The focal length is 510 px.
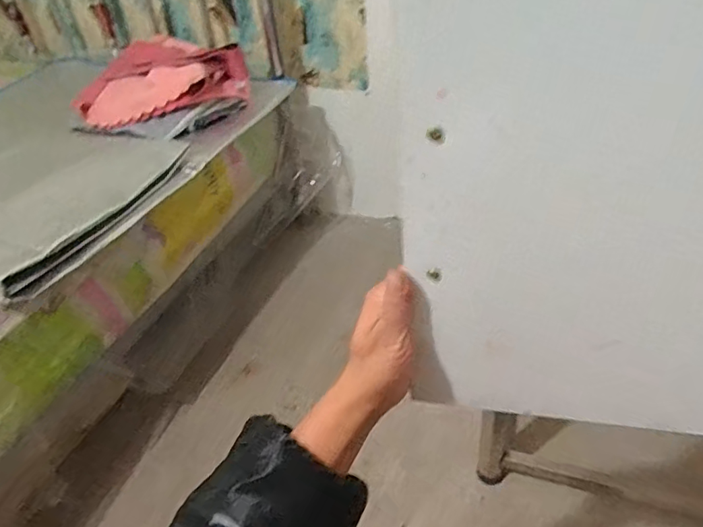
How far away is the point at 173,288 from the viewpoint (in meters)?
1.08

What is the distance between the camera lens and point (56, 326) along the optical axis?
823 millimetres

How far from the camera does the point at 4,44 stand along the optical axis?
179.4 cm

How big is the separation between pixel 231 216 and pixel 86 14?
86.3 cm

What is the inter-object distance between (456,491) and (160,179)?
0.80 meters

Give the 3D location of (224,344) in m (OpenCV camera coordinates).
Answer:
(-0.304, 0.193, 1.218)

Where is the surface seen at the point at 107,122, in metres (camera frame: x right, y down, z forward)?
(-0.572, -0.329, 1.190)

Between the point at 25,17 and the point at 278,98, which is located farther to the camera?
the point at 25,17

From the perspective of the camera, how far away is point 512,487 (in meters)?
0.91

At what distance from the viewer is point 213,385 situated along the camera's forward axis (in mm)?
1182

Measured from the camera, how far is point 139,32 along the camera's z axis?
1549mm

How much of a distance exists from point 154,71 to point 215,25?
31.9 centimetres

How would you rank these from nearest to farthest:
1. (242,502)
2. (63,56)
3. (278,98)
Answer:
(242,502)
(278,98)
(63,56)

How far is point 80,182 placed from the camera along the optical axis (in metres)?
0.98

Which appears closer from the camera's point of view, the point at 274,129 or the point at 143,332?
the point at 143,332

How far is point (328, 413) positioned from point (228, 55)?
41.68 inches

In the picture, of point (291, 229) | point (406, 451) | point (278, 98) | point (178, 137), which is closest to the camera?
point (406, 451)

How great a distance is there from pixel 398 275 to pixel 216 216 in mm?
927

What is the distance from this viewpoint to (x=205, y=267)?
116.3 cm

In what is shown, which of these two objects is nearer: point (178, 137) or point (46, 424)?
point (46, 424)

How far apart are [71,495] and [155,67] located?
921 mm

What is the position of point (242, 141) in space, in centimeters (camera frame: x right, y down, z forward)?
(-25.6, -28.7, 120.1)

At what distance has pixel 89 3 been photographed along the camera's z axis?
4.900ft
